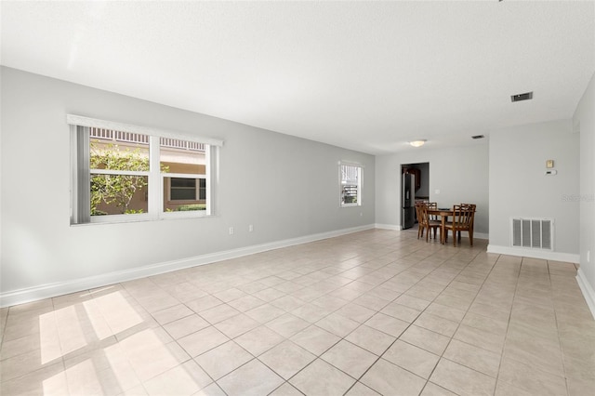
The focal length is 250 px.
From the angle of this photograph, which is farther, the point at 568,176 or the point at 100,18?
the point at 568,176

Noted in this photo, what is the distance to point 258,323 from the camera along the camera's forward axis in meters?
2.29

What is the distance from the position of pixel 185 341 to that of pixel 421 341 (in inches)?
73.7

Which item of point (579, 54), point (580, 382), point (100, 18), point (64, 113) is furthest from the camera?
point (64, 113)

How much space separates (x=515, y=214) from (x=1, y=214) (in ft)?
24.6

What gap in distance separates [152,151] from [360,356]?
12.1ft

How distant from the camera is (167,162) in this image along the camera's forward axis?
3908 millimetres

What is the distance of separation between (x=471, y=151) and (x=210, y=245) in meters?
6.90

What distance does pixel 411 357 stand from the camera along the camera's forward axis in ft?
5.90

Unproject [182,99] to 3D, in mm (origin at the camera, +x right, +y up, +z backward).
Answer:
(-1622, 1386, -3564)

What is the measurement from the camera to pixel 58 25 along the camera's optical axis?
6.62 feet

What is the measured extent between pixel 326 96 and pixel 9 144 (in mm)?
3607

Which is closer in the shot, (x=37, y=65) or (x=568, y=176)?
(x=37, y=65)

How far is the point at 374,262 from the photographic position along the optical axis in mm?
4301

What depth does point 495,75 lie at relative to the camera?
2.78 metres

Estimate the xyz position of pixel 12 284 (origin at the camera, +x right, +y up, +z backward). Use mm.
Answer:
(-3005, -917, -2660)

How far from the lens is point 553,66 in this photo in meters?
2.57

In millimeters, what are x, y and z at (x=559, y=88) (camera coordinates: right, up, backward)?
(3223, 1345, -3107)

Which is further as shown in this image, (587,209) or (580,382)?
(587,209)

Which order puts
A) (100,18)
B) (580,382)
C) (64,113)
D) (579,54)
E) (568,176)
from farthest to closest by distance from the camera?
(568,176), (64,113), (579,54), (100,18), (580,382)

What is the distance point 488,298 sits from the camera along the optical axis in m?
2.80

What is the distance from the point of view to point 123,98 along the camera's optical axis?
11.1 ft

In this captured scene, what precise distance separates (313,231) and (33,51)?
531 cm
